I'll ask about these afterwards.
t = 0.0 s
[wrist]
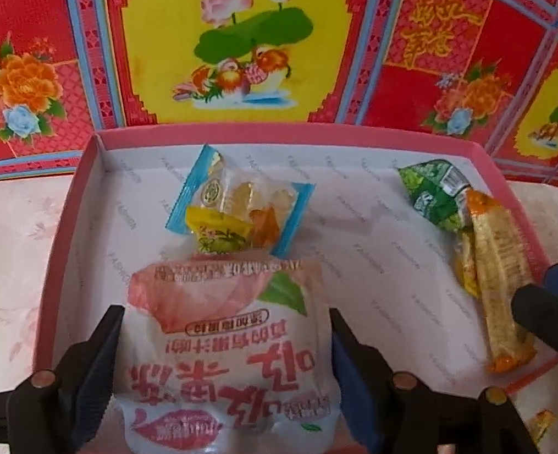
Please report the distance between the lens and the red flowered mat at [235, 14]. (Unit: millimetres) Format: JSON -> {"estimate_mm": 138}
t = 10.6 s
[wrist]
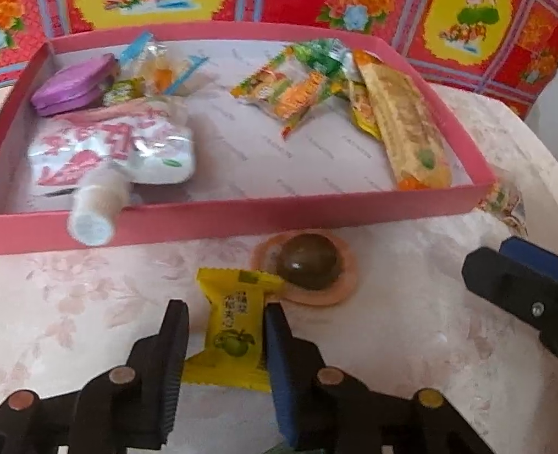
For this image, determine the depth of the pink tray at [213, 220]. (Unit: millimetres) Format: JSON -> {"estimate_mm": 134}
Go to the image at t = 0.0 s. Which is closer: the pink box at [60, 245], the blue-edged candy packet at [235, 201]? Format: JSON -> {"estimate": "pink box"}
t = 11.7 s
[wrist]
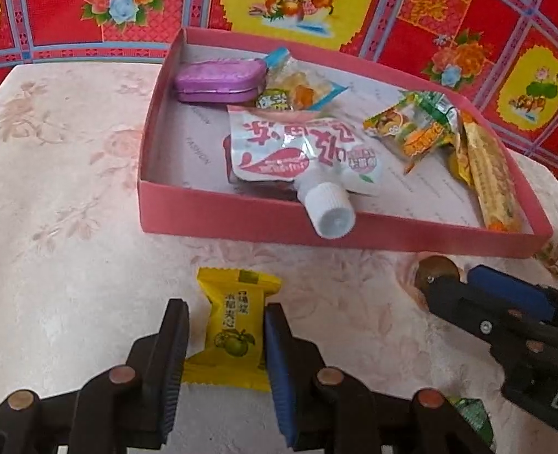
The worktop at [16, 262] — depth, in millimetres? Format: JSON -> {"estimate_mm": 113}
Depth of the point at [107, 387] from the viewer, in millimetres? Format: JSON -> {"estimate_mm": 68}
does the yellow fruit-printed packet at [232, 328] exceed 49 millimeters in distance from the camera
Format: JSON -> {"estimate": true}
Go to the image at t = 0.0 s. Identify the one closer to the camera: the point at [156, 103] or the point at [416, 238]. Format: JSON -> {"estimate": "point at [156, 103]"}
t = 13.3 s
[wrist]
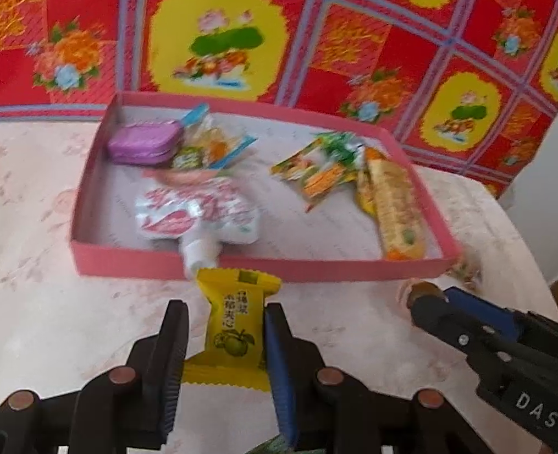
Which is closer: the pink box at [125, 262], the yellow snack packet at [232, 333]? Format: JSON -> {"estimate": "yellow snack packet"}
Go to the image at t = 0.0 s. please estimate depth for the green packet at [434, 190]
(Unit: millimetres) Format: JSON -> {"estimate_mm": 192}
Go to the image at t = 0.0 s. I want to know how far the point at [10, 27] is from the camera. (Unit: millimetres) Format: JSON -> {"estimate_mm": 104}
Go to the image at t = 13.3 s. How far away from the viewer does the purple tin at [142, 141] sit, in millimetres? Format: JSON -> {"estimate_mm": 225}
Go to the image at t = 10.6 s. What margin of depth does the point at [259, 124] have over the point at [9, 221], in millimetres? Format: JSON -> {"estimate_mm": 98}
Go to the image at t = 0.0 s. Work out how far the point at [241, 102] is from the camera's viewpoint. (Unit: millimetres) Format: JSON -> {"estimate_mm": 181}
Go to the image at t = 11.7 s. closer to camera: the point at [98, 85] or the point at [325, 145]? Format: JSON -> {"estimate": "point at [325, 145]"}
